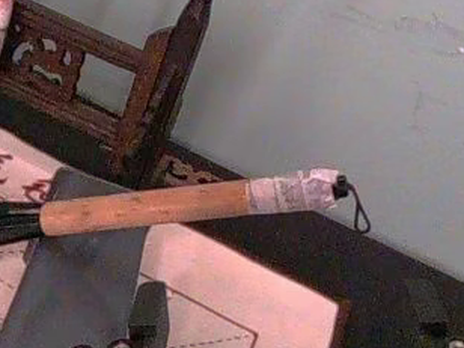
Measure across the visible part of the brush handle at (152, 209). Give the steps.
Real size: about 11.2 cm
Edges: (41, 223), (334, 187)
Apparent size = sqrt((334 - 41)^2 + (223 - 187)^2) = 295 px
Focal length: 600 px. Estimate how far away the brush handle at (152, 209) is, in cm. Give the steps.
Depth = focal length * real size / apparent size = 600 * 11.2 / 295 = 22.8 cm
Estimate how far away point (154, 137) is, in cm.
32.0
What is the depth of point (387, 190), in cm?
43.5
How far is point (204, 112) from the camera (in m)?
0.455
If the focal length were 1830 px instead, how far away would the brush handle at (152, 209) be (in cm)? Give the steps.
Depth = focal length * real size / apparent size = 1830 * 11.2 / 295 = 69.5 cm
